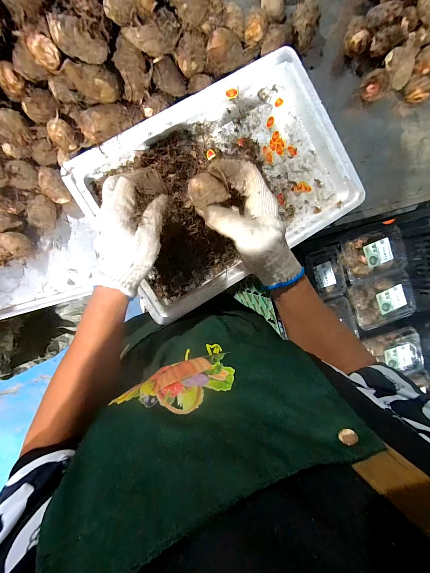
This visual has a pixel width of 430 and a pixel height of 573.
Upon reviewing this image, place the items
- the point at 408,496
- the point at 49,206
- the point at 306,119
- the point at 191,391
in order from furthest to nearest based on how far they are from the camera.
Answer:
the point at 306,119
the point at 49,206
the point at 191,391
the point at 408,496

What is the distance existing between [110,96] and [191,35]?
0.171 m

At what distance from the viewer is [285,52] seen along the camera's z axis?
1.364ft

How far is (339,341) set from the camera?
323mm

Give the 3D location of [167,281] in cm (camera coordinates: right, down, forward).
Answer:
(-8.4, -1.0, 43.9)

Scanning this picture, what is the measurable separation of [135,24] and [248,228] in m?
0.337

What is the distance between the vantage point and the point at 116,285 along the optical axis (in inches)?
10.77

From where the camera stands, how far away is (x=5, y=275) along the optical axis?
0.416m

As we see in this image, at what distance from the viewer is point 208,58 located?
41.6 cm

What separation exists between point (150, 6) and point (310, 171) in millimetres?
340

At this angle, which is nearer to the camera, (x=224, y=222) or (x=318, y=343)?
(x=224, y=222)

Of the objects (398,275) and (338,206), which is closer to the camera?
(338,206)

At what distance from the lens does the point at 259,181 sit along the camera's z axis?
0.888 feet

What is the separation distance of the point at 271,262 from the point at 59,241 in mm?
370

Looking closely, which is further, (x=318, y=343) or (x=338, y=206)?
(x=338, y=206)

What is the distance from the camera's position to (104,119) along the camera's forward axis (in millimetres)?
364

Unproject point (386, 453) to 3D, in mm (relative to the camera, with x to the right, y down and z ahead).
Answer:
(117, 114, 169)

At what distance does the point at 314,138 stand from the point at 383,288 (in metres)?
0.449

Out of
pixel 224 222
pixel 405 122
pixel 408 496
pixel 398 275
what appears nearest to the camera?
pixel 408 496

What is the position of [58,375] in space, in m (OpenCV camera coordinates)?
(-0.176, 0.100, 0.277)

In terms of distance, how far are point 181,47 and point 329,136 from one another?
284mm

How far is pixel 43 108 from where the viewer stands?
14.34 inches

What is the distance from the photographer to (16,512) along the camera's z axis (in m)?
0.201
